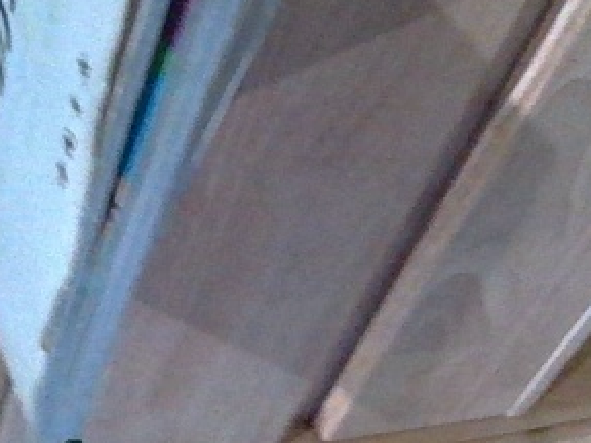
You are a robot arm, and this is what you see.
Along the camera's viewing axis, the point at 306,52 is 9.5 inches out.
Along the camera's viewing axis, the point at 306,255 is 11.8 inches out.
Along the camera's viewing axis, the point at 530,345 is 17.3 inches out.
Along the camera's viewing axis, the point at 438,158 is 11.9 inches out.
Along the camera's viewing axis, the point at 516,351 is 17.1 inches out.
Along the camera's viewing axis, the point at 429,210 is 12.6 inches out.
